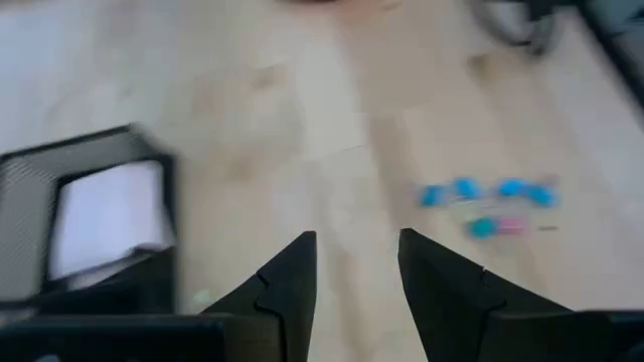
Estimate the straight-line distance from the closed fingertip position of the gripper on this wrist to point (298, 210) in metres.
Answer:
0.12

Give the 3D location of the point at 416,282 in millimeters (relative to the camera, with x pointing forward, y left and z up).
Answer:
(89, -25, -27)

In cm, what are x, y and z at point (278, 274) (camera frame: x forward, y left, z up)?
(7.4, 1.0, -2.0)

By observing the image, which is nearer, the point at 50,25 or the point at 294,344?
the point at 294,344

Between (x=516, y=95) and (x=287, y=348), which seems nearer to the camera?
(x=287, y=348)

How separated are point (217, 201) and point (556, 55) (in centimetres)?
26.9

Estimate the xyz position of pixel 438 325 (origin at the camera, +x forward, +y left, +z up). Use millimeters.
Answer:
(77, -27, -33)

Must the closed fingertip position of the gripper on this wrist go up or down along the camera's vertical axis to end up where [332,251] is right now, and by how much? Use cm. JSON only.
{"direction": "down", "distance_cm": 2.5}

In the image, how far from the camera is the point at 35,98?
11.65 inches

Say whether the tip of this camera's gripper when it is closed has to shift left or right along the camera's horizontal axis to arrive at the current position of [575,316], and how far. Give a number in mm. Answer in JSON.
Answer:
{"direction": "right", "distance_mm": 20}

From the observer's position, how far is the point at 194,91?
27.3 cm

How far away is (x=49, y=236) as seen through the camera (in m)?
0.23

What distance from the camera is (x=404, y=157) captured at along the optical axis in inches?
8.96

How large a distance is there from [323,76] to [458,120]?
10.7cm

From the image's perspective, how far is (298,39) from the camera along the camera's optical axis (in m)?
0.27

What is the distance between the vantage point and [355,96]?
0.816 feet

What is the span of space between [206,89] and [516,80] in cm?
24.0

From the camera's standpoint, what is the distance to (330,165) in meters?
0.23

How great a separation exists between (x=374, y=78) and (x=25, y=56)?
0.34 m

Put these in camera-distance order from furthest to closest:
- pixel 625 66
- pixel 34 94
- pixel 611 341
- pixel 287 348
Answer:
1. pixel 34 94
2. pixel 625 66
3. pixel 287 348
4. pixel 611 341

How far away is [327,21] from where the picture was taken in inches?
10.84

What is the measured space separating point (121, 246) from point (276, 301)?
0.657 ft

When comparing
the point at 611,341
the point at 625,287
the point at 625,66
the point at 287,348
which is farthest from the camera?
the point at 625,66

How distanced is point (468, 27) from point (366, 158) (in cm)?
13.5

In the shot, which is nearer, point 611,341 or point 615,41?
point 611,341

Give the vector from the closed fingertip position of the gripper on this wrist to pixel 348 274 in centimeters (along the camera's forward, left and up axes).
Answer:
(9.8, -0.5, -3.8)

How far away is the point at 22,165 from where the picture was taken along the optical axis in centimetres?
21.7
